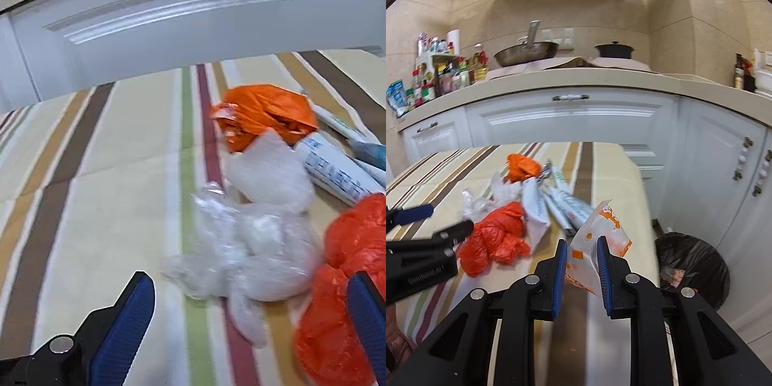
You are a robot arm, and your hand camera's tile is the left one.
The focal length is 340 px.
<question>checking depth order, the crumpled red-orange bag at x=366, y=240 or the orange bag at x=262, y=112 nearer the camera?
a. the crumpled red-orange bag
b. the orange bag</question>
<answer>a.</answer>
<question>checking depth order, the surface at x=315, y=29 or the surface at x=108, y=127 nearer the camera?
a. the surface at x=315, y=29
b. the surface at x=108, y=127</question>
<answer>b.</answer>
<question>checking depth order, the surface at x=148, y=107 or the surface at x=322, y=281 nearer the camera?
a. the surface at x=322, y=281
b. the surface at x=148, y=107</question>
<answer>a.</answer>
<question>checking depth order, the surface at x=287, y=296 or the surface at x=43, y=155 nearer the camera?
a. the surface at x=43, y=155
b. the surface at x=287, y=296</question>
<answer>b.</answer>
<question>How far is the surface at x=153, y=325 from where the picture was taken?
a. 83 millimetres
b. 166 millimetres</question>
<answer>b.</answer>
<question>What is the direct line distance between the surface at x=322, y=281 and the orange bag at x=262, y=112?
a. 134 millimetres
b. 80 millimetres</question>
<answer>a.</answer>
